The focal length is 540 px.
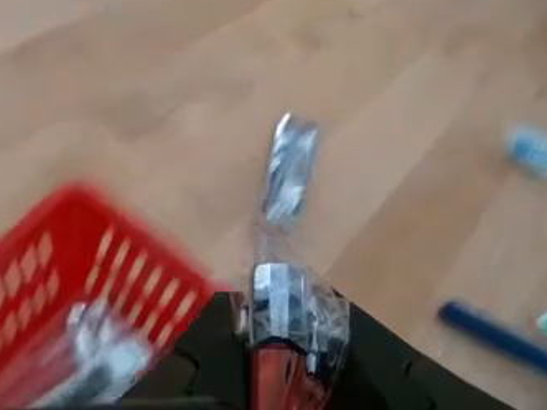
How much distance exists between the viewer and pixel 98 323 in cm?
19.4

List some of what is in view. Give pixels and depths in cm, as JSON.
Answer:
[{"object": "small silver tube", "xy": [275, 305], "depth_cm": 8.6}]

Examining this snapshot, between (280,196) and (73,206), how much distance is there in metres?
0.123

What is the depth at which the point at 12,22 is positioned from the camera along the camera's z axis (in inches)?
10.40

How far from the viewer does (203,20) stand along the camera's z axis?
12.48 inches

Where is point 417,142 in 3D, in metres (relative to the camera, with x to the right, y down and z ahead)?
(0.086, -0.038, 0.331)

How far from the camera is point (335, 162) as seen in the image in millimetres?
298

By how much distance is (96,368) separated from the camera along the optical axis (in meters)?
0.186

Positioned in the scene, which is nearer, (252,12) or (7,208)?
(7,208)

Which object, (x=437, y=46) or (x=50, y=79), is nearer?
(x=50, y=79)

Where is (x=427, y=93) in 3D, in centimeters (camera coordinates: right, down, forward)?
(10.0, -7.4, 36.0)

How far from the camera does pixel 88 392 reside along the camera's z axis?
18.2 cm

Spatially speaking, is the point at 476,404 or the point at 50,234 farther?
the point at 50,234

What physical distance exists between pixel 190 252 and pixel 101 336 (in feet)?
0.193

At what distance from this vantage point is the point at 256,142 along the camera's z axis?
0.284 meters

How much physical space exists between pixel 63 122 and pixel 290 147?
4.61 inches

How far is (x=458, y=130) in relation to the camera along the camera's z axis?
13.88 inches

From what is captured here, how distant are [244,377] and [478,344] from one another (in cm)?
23.3
